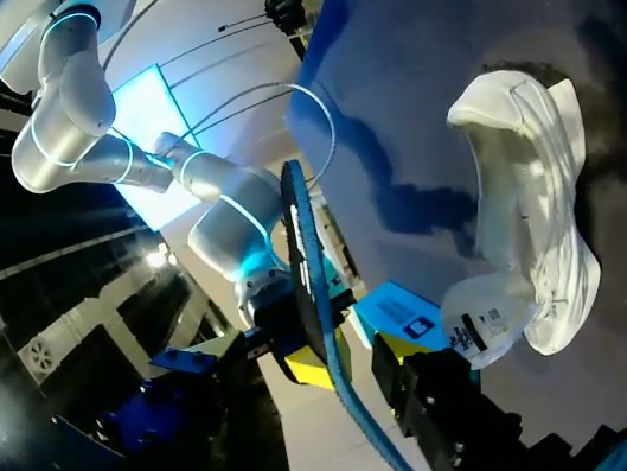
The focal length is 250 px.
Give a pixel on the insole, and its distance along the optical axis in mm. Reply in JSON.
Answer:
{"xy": [311, 269], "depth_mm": 107}

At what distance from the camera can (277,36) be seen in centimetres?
176.4

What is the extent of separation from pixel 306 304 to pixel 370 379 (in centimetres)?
243.8

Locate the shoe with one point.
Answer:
[526, 221]

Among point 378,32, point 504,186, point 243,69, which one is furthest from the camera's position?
point 243,69

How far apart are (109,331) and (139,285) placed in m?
1.575

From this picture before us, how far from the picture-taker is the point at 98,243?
3.695 meters

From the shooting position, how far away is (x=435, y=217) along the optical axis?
0.379 m

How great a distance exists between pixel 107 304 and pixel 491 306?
16.744ft

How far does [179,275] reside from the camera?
18.857ft

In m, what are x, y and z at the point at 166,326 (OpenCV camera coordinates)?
(-3.276, 2.031, 4.635)

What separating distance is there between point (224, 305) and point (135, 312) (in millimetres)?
3178

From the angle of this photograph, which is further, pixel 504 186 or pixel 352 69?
pixel 352 69

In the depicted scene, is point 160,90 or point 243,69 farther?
point 243,69

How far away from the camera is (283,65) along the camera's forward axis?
1883 mm

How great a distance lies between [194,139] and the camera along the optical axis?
1.450 m

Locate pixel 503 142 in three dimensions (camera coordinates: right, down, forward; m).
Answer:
(0.160, -0.078, 0.156)

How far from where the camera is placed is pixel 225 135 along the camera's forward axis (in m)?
1.890

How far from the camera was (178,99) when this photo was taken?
170.1cm
